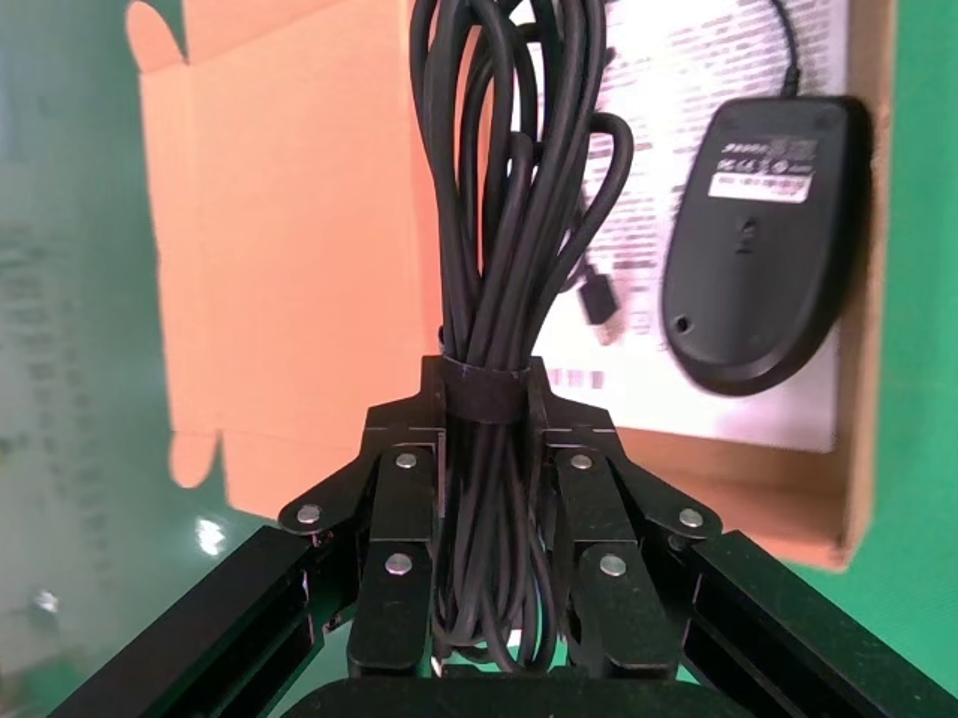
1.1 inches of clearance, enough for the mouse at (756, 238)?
no
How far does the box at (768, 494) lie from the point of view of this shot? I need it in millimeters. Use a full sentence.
From the lens, the box at (768, 494) is about 251 millimeters away.
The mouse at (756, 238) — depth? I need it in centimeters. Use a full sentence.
Looking through the camera, the mouse at (756, 238) is about 23.2 centimeters away.
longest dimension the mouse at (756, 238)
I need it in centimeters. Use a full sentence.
The maximum extent of the mouse at (756, 238) is roughly 10.7 centimeters.
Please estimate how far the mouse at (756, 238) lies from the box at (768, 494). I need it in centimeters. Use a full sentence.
Measured point to point, the mouse at (756, 238) and the box at (768, 494) are 9.8 centimeters apart.
